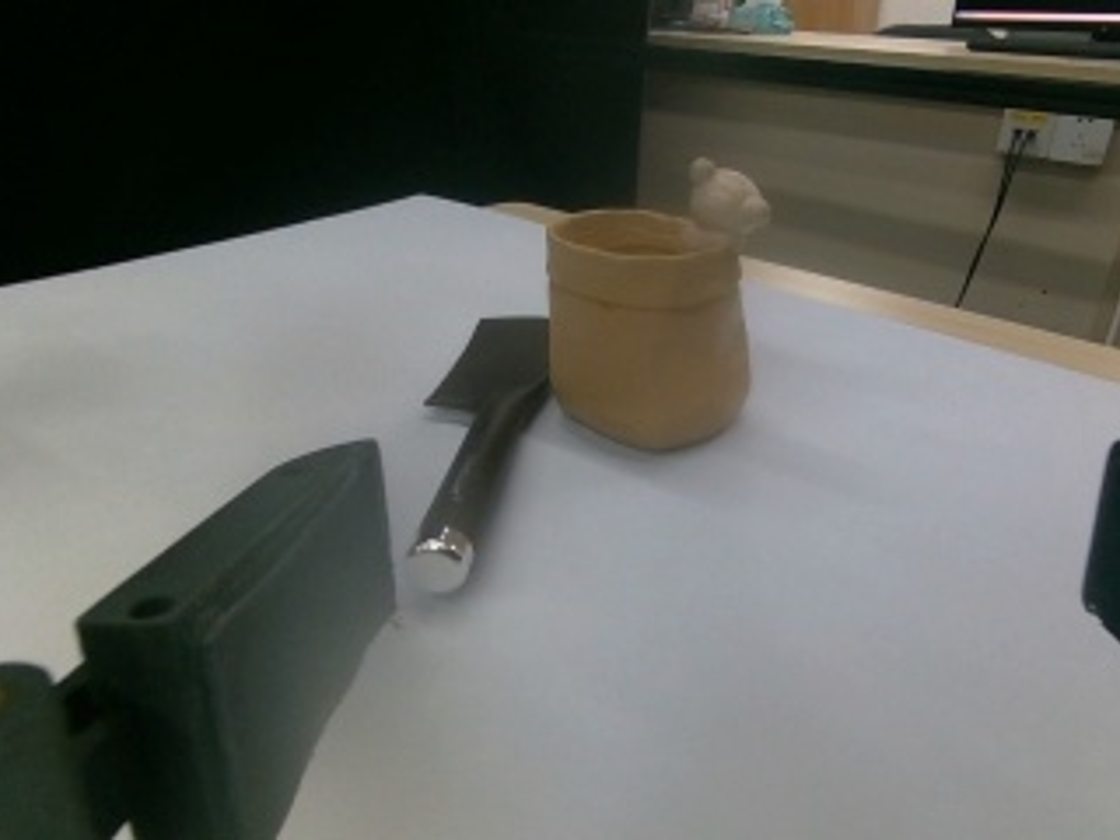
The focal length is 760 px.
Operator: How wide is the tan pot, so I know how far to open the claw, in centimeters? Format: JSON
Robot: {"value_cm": 7.6}
